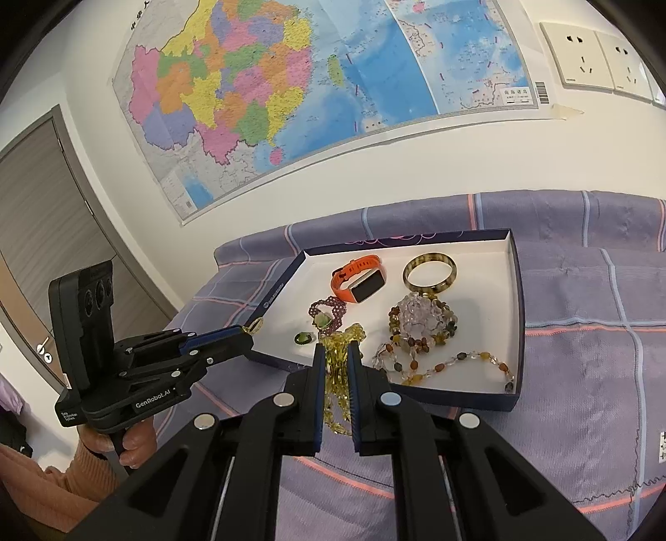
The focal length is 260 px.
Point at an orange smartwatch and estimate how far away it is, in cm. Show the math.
Location: (371, 282)
Endpoints: (334, 294), (382, 266)
Apparent size = √((382 - 334)² + (294 - 266)²) = 56 px
True size ≈ 6.3 cm
Depth = focal length · true size / apparent size = 260 · 6.3 / 56 = 29.2 cm
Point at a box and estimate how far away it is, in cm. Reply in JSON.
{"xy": [484, 295], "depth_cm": 21.7}
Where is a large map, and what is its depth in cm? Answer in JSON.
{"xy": [229, 90], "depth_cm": 32.2}
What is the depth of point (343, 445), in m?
0.174
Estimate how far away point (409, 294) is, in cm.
24.5
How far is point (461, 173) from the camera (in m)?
0.283
